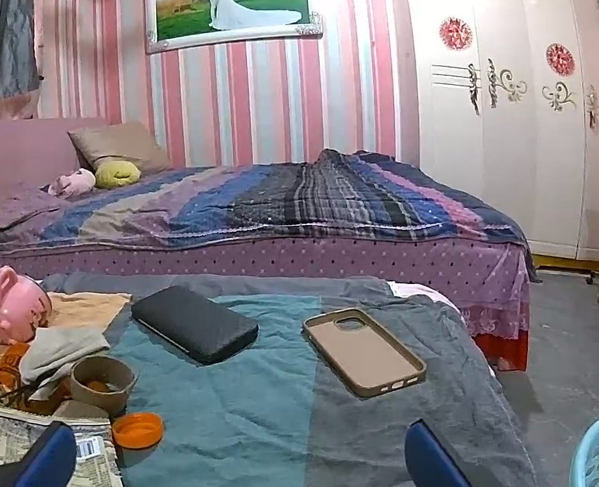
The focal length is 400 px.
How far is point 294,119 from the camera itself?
282.3 cm

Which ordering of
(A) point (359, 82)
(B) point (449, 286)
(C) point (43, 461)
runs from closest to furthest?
(C) point (43, 461) → (B) point (449, 286) → (A) point (359, 82)

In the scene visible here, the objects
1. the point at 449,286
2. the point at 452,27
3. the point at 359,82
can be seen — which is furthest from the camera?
the point at 359,82

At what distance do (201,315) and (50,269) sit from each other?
89.4 centimetres

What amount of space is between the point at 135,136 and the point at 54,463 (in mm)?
3001

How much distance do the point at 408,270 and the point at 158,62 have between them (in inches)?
105.08

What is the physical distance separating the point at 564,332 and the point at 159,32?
3230mm

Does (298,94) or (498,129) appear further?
(298,94)

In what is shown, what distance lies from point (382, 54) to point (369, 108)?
42.8 cm

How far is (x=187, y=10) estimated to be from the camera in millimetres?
2625

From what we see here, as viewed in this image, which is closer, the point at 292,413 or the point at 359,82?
the point at 292,413

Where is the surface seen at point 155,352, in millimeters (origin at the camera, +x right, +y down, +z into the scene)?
(-149, 113, 388)

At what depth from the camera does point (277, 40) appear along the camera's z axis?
2.673 metres

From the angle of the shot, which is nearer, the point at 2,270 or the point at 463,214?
the point at 2,270

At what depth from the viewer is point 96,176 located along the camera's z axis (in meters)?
1.947

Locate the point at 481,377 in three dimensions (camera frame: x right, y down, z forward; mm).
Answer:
(168, 112, 320)

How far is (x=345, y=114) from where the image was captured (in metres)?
2.789

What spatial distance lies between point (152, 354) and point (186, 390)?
0.081 m

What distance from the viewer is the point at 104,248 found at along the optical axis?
1.024 m

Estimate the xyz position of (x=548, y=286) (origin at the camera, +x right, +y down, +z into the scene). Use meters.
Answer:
(1.465, 0.187, 1.995)

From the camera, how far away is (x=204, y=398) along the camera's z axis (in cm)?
31.5

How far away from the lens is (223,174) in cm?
211.8

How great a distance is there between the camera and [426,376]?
331 mm
